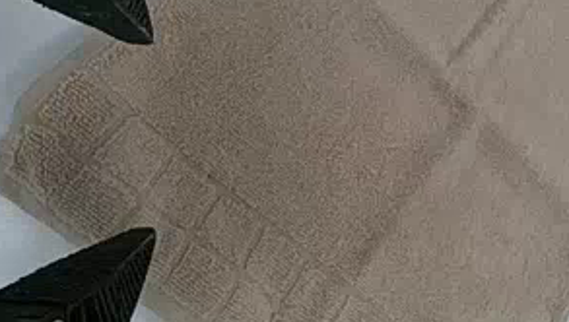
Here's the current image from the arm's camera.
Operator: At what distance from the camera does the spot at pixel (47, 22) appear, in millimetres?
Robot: 204 millimetres.
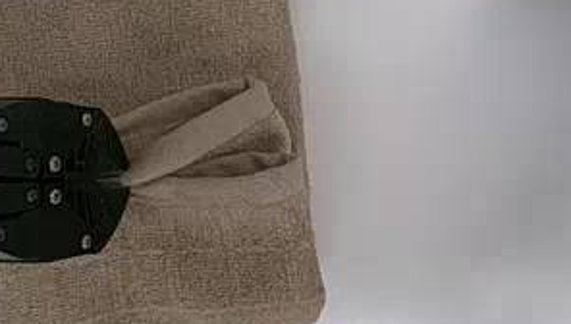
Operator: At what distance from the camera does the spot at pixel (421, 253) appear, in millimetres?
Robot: 314 millimetres.
